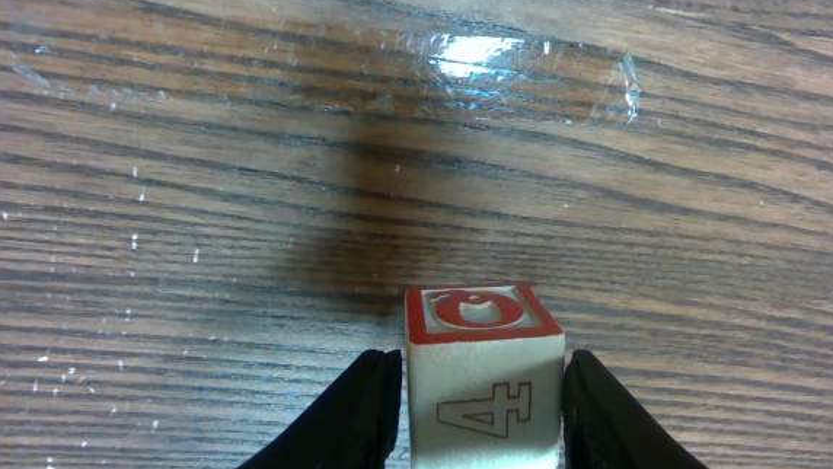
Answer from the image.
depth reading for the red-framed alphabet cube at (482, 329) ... 3 inches
